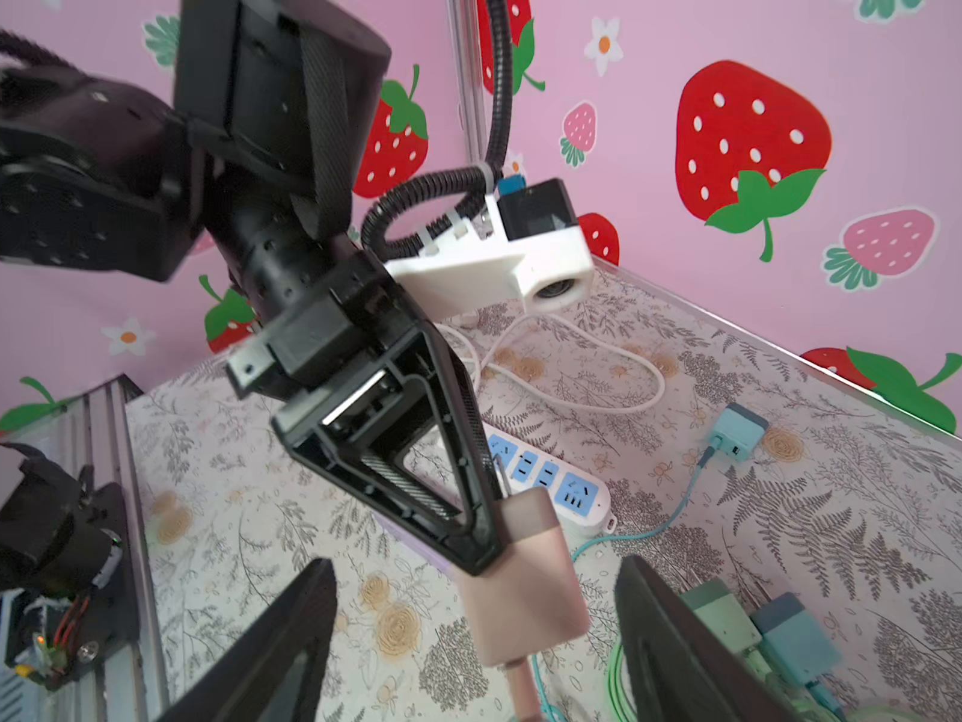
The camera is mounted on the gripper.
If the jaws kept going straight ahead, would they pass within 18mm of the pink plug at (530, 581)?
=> no
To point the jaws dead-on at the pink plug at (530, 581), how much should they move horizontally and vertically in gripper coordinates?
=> 1.9cm to the right and 3.8cm down
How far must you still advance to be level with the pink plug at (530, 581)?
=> roughly 2.7cm
